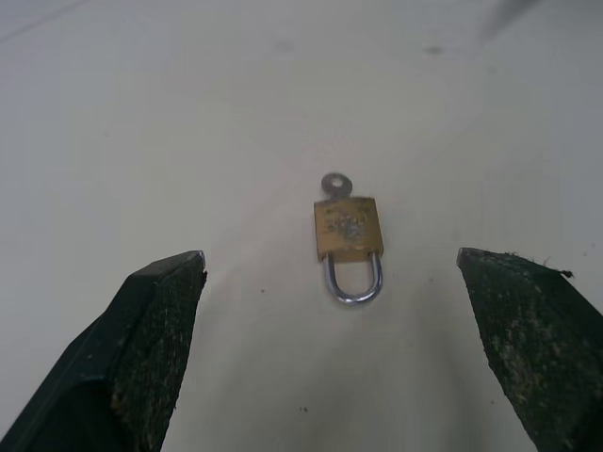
The real-world distance between point column 296, row 390 and point column 318, row 305 is approximately 1 inch.
Measured in 3D, the distance from point column 276, row 238 to point column 383, row 336 is 2 inches.
The camera is separated from point column 276, row 238 by 6 inches.
Point column 377, row 385 has a depth from the camera of 5 inches.
For point column 551, row 404 versus point column 382, row 423, the deeper object is point column 382, row 423.
The camera is separated from point column 296, row 390 by 5 inches.
The real-world distance between point column 382, row 423 and point column 551, row 404 is approximately 2 inches.
